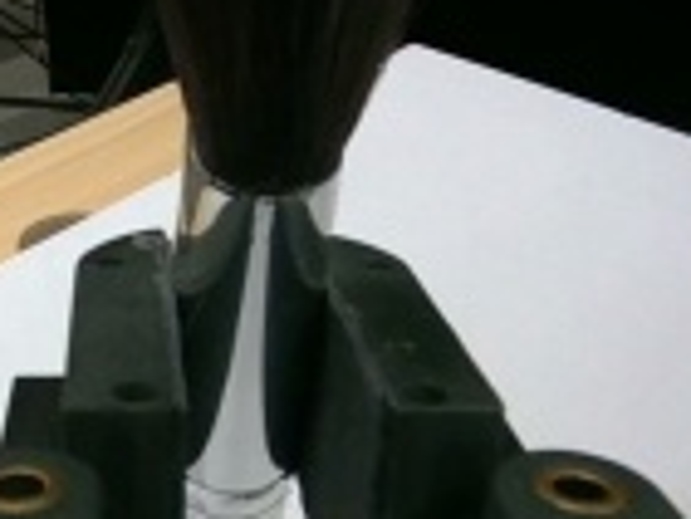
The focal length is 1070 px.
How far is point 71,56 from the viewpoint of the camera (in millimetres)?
1597

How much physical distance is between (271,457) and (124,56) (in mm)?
1530

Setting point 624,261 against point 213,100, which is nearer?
point 213,100

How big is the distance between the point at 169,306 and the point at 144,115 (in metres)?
0.505

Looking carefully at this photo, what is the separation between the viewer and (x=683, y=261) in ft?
1.497

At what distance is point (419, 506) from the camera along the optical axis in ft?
0.259

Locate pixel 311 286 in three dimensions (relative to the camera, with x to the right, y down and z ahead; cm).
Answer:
(-0.3, 0.2, 9.3)

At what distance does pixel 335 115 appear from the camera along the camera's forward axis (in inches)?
3.41

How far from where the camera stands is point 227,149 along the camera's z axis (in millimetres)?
87

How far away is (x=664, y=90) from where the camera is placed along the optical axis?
108.1 centimetres

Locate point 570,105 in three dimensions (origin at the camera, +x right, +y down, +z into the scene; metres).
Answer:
(0.109, -0.077, 0.559)

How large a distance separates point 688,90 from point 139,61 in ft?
2.593

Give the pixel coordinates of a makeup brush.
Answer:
(252, 154)

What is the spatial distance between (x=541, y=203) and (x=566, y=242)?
0.030 m

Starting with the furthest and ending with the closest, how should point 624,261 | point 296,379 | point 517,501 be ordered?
point 624,261 > point 296,379 > point 517,501

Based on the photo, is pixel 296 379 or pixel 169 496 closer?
pixel 169 496

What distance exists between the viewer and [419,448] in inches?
3.04

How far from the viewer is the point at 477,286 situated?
434mm
